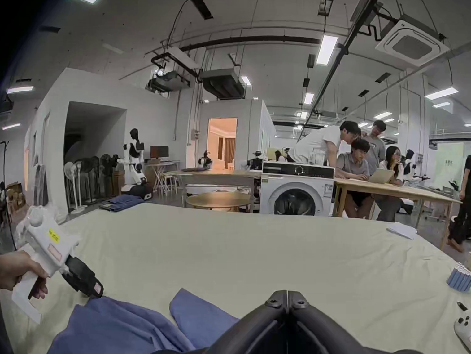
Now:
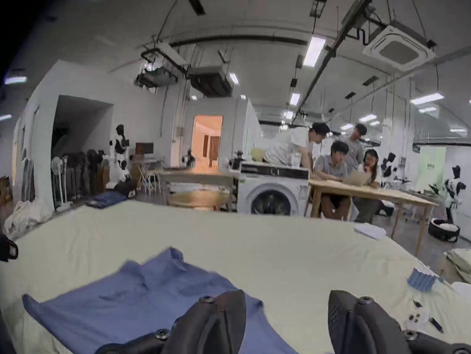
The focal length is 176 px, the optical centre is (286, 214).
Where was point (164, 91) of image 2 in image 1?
[177, 95]
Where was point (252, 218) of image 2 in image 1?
[280, 219]
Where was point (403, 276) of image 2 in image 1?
[443, 277]
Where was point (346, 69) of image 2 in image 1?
[359, 66]
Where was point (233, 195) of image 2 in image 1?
[253, 196]
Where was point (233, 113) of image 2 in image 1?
[248, 115]
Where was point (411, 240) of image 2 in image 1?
[433, 238]
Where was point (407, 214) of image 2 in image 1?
[426, 211]
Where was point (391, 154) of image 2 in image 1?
[410, 151]
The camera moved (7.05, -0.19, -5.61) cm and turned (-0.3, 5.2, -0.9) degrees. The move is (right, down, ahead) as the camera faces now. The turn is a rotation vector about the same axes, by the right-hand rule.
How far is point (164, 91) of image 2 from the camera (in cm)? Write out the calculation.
Match in image 1: (177, 95)
Lens distortion: too large to triangulate
Depth by eye: about 407.3 cm
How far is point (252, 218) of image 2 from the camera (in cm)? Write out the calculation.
Match in image 1: (280, 219)
Lens distortion: small
With the camera's turn undone = (280, 219) rotated by (0.3, -5.2, 0.9) degrees = (264, 218)
Shift in x = 264 - 252 = 12 px
Pixels from centre = 264 - 286 = -22 px
Depth = (focal length * move right - pixels from centre * move ahead) / shift = (176 * 7.05 - (-22) * (-5.61)) / 12 = (1240.8 - 123.42) / 12 = 1117.38 / 12 = 93.1 cm
